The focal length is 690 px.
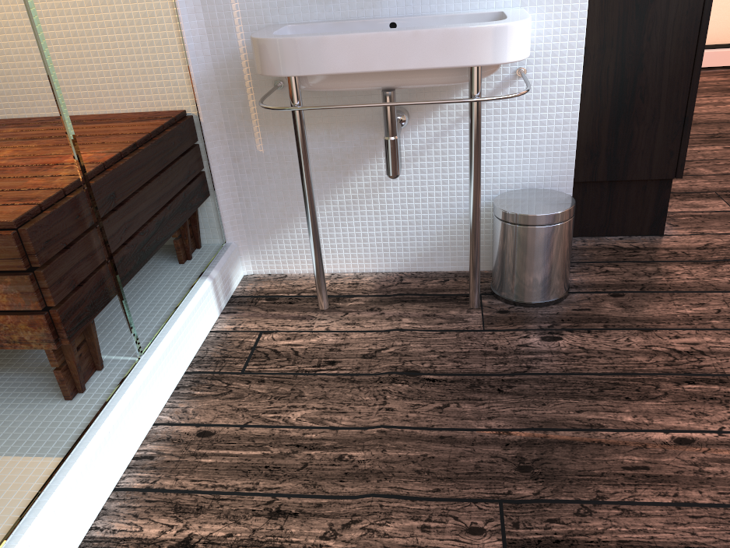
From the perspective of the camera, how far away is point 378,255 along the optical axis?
2.16 meters

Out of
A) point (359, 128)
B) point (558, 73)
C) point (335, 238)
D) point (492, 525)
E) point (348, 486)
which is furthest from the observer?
point (335, 238)

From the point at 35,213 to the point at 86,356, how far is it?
0.30 meters

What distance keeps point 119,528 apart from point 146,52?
106 centimetres

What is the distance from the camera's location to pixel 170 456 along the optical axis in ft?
4.75

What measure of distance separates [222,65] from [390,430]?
1112 millimetres

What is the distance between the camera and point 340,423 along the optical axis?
151cm

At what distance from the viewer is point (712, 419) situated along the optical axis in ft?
4.70

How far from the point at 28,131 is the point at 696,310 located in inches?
64.2

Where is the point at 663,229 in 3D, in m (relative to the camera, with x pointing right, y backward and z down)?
(0.99, -2.29, -0.15)

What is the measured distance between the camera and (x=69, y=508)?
3.97 feet

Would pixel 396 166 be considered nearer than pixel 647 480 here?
No

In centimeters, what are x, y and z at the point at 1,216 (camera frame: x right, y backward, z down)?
(-57, -108, -9)

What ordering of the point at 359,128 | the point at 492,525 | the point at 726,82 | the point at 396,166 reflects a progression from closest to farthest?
the point at 492,525, the point at 396,166, the point at 359,128, the point at 726,82

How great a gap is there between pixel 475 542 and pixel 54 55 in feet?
3.77

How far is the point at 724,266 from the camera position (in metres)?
2.06

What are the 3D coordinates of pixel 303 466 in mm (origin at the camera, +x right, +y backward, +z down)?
(-124, -1392, 392)

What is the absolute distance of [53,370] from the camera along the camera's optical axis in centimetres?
121

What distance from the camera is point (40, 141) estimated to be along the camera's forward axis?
1.20 m

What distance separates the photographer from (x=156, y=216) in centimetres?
165

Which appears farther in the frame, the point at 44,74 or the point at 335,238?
the point at 335,238

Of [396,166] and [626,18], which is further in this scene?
[626,18]

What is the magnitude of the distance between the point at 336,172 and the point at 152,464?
0.99 meters
